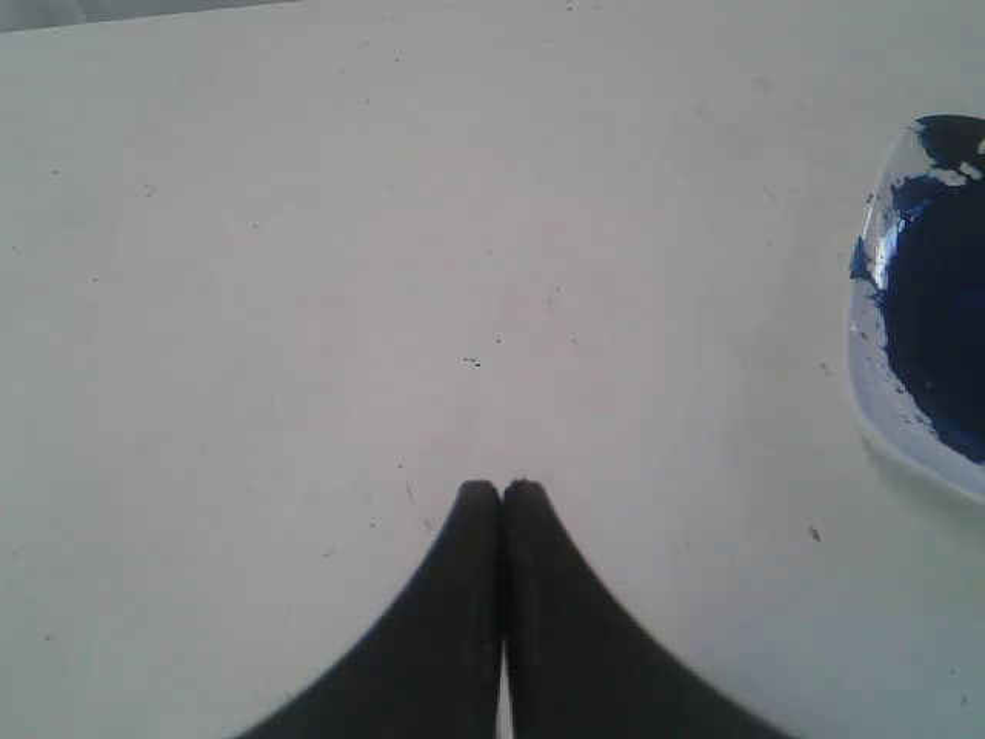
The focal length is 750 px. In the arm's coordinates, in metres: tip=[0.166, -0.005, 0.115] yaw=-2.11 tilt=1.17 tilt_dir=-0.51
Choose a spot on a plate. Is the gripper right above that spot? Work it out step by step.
Plate: pixel (881, 404)
Going straight down, the gripper lands: below the picture
Error right in the picture: about 0.133 m
Error up in the picture: about 0.120 m
Picture right, in the arm's axes = (cos(yaw), sin(yaw)) = (cos(-2.11), sin(-2.11)) = (-0.513, -0.858)
Picture up, in the arm's axes = (-sin(yaw), cos(yaw)) = (0.858, -0.513)
Move = error right * picture right + error up * picture up = 0.133 * (-0.513, -0.858) + 0.120 * (0.858, -0.513) = (0.035, -0.176) m
Target = tip + move = (0.166, -0.005) + (0.035, -0.176) = (0.201, -0.181) m
Length of the move = sqrt(0.035^2 + (-0.176)^2) = 0.179 m
Lined up (within 0.02 m)? 0.179 >= 0.02, so no
